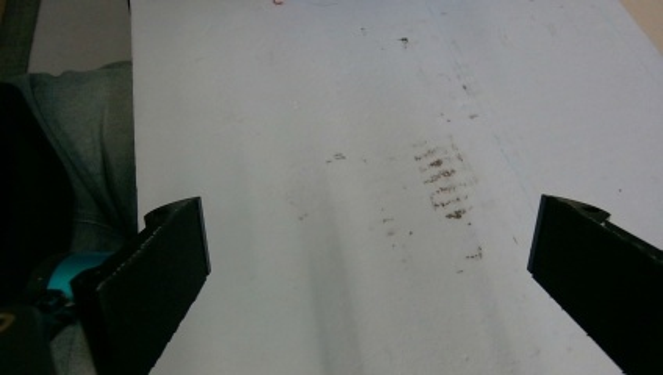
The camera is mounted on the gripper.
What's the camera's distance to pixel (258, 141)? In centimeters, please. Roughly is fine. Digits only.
29
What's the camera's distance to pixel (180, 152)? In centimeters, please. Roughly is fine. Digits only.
28
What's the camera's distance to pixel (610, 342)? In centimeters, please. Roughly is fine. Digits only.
7
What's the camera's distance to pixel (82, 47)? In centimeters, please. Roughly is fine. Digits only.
114
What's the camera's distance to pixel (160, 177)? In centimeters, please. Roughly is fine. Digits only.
27
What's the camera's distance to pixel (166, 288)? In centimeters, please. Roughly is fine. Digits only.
8
